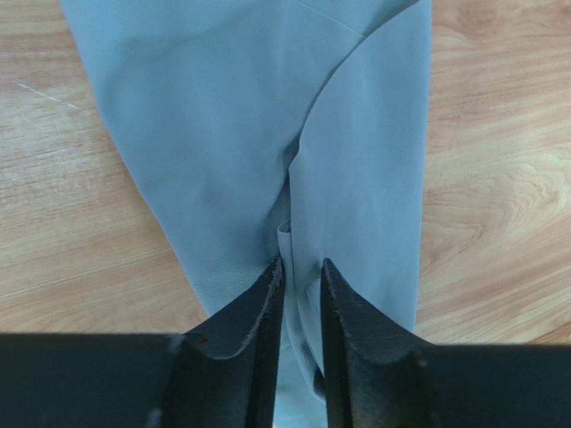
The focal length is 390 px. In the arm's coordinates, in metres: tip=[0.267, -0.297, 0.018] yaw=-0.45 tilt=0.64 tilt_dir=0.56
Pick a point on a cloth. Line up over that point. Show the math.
Cloth: at (260, 93)
Going straight down, the gripper lands at: (298, 262)
Offset right in the image: about -0.013 m
Offset up in the image: about 0.064 m
Image right, in the arm's axes = (cos(yaw), sin(yaw)) = (cos(-0.45), sin(-0.45)) = (0.900, -0.435)
Image up, in the arm's axes = (-sin(yaw), cos(yaw)) = (0.435, 0.900)
Move = offset right * image right + offset up * image up = -0.013 * (0.900, -0.435) + 0.064 * (0.435, 0.900) = (0.016, 0.063) m
Goal = tip + move = (0.267, -0.297) + (0.016, 0.063) = (0.283, -0.234) m
Length of the move = sqrt(0.016^2 + 0.063^2) = 0.065 m
Lined up before moving (within 0.02 m)? 0.065 >= 0.02, so no
